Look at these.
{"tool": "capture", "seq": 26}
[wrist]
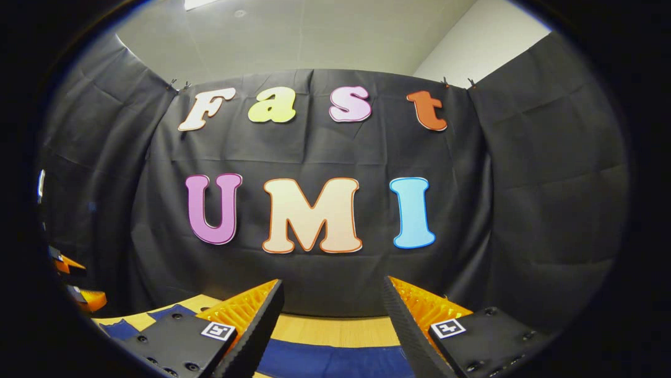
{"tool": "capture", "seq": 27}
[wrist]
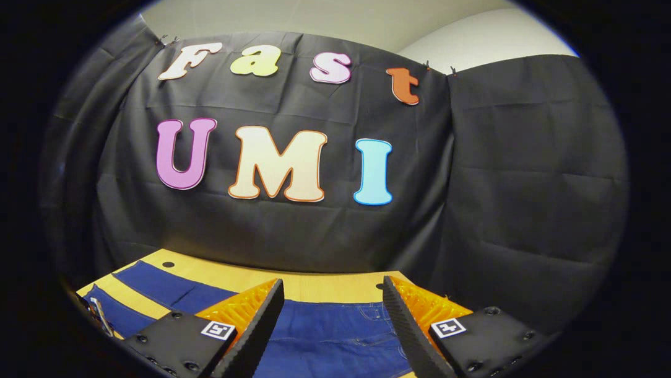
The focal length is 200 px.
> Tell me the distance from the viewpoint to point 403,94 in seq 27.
81.5 centimetres from the camera.
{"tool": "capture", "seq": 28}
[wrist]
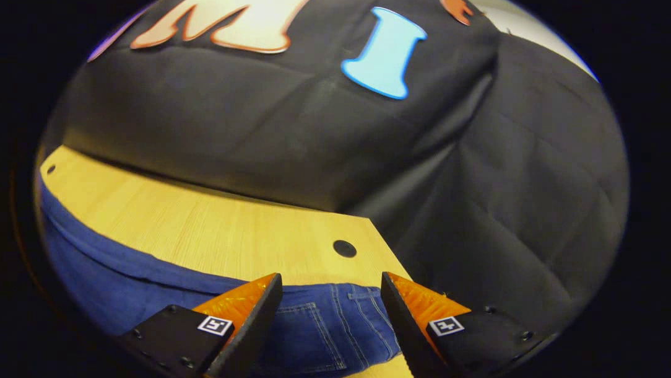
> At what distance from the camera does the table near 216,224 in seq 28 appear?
About 29.9 centimetres.
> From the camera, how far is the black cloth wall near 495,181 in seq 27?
It's about 68.0 centimetres away.
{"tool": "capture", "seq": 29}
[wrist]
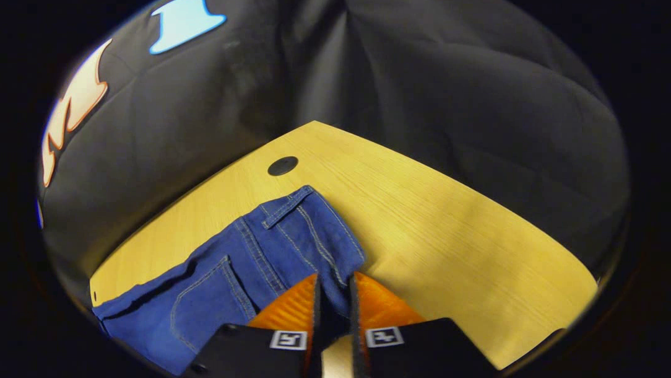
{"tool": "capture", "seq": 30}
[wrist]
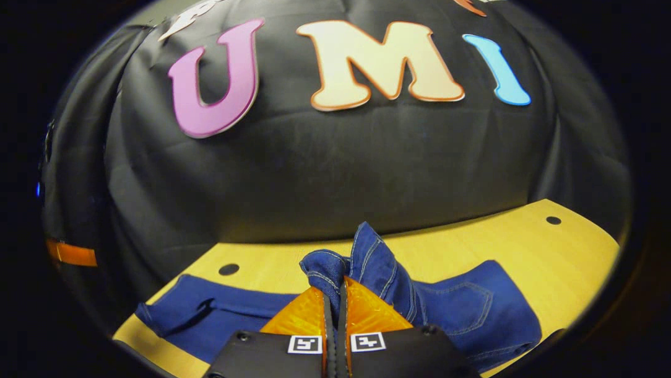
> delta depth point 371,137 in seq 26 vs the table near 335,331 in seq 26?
23.2 centimetres behind.
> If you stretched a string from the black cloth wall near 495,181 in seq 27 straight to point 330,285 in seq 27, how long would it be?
Estimated: 86.2 centimetres.
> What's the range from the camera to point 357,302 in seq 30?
Approximately 10.1 centimetres.
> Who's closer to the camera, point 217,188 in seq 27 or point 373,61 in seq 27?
Looks like point 217,188 in seq 27.
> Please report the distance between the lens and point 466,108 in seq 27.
80.2 centimetres, roughly.
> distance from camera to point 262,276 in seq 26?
Point 262,276 in seq 26 sits about 61.8 centimetres away.
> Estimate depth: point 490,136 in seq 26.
Roughly 72.4 centimetres from the viewpoint.
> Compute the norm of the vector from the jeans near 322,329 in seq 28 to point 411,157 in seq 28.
approx 51.3 centimetres
